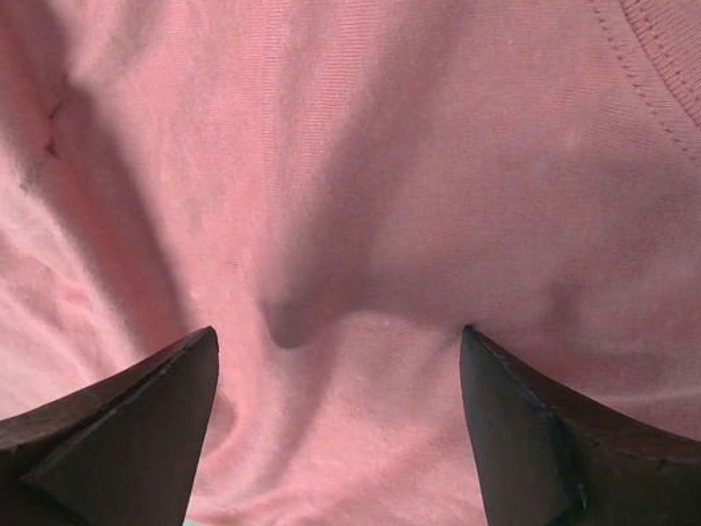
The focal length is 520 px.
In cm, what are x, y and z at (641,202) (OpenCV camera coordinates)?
(6.5, -1.3, 11.4)

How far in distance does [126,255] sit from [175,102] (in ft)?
0.200

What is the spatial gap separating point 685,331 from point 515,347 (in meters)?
0.041

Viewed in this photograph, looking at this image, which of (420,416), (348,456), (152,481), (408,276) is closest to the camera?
(152,481)

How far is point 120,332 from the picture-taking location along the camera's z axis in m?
0.193

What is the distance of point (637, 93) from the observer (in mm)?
105

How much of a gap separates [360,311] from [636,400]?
80 mm

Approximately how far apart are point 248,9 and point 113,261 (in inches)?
3.87

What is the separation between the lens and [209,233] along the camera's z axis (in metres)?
0.166

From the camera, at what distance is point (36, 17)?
151 millimetres

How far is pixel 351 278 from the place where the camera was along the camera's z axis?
0.153 m

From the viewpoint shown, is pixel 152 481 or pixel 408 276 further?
pixel 408 276

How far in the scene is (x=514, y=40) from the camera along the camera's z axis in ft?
0.359

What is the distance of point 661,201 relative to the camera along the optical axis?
11.3 cm

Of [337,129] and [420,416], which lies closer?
[337,129]

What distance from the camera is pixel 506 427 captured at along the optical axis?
101 mm

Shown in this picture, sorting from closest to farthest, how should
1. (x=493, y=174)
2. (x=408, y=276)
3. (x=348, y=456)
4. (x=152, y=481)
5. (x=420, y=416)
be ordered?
1. (x=152, y=481)
2. (x=493, y=174)
3. (x=408, y=276)
4. (x=420, y=416)
5. (x=348, y=456)

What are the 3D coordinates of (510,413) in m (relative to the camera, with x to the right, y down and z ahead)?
(0.031, 0.029, 0.099)

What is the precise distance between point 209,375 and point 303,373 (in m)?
0.045

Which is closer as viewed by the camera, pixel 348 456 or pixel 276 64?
pixel 276 64

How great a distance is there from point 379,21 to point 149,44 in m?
0.066

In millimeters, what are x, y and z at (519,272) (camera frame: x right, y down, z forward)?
(43, 3, 133)

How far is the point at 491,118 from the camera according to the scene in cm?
11.8
